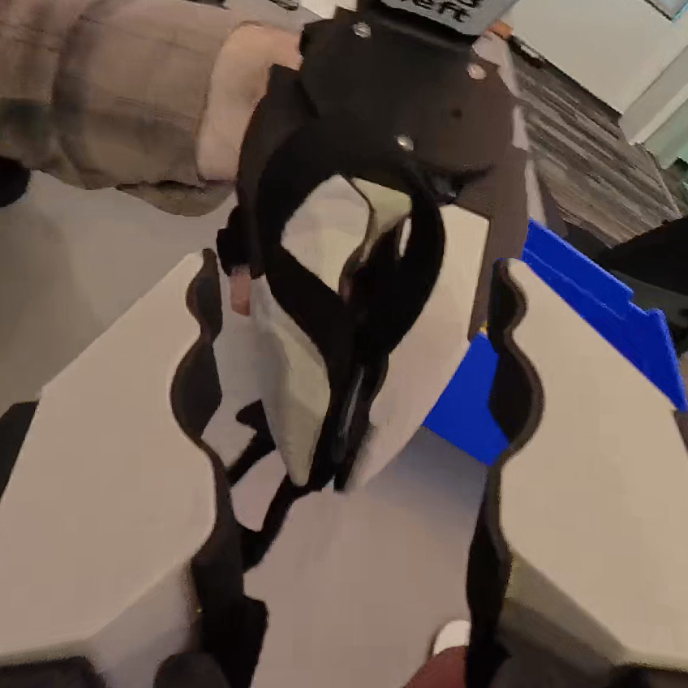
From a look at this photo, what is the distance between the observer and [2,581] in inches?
2.72

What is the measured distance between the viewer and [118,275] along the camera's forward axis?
16.29 inches

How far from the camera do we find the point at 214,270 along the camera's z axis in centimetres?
13.5

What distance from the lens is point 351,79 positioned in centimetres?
20.0

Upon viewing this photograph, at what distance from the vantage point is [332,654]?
0.335 m

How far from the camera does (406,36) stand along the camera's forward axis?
0.691 ft

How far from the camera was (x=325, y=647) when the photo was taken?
0.336 m

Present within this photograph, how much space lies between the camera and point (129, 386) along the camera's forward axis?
0.095 metres
